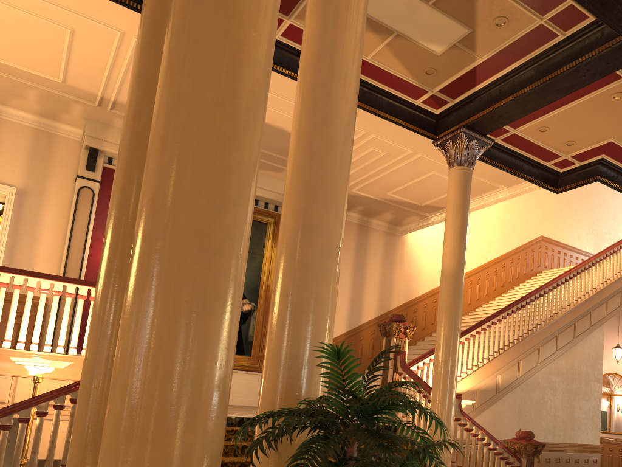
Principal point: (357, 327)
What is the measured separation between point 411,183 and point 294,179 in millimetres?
8488

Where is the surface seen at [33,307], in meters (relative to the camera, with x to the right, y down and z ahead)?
(-5.56, -0.35, 9.20)

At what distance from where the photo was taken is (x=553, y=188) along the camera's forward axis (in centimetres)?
960

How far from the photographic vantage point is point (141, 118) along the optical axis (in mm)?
2307

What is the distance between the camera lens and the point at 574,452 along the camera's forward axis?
11005 mm

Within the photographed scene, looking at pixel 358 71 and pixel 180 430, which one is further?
pixel 358 71

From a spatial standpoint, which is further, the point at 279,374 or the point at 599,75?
the point at 599,75

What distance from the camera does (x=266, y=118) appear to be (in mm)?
8718

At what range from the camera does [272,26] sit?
5.76 feet

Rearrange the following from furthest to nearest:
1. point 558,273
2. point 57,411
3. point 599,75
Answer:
1. point 558,273
2. point 599,75
3. point 57,411

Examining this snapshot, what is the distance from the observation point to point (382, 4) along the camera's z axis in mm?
5824

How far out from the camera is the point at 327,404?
2214mm

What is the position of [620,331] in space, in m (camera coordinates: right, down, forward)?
(8.46, 0.11, 16.68)

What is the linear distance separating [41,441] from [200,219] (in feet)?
18.2

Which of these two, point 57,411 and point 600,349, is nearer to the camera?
point 57,411

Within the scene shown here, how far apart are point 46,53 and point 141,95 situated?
22.3ft

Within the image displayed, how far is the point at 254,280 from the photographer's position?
439 inches

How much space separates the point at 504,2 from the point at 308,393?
5182mm

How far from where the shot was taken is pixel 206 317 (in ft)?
5.02

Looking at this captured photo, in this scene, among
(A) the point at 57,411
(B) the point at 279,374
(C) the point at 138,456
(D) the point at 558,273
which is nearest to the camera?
(C) the point at 138,456

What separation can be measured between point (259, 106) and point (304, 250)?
1036mm

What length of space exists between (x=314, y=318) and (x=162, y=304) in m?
1.22

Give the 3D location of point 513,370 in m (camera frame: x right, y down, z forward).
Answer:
(3.09, 0.82, 10.11)
